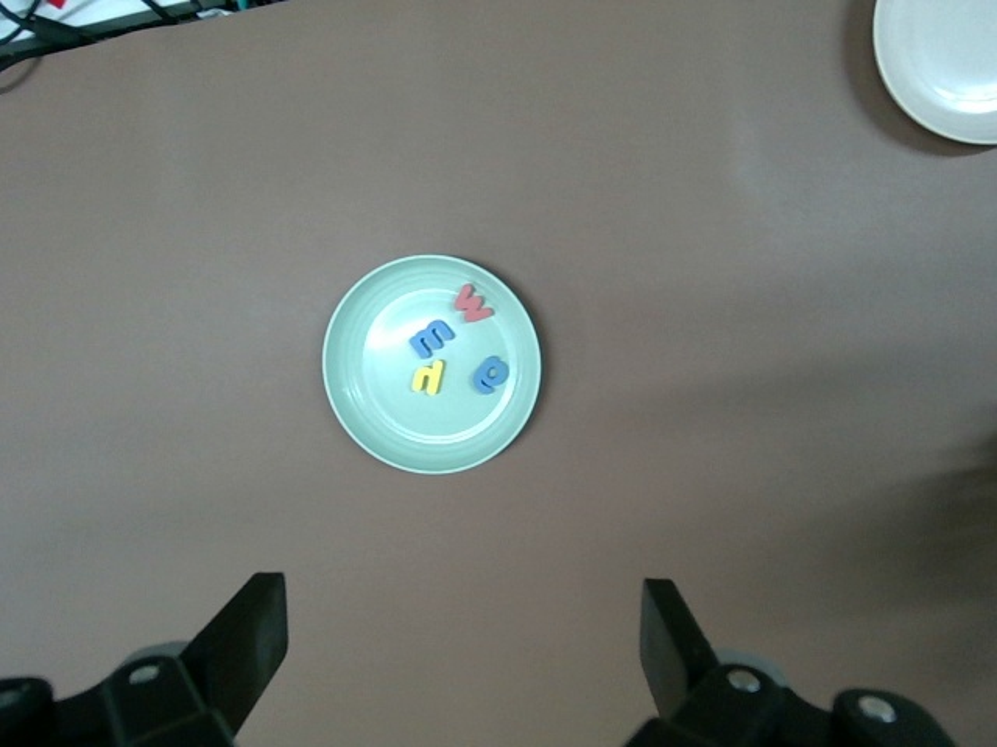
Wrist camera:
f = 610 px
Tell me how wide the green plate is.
19.9 cm
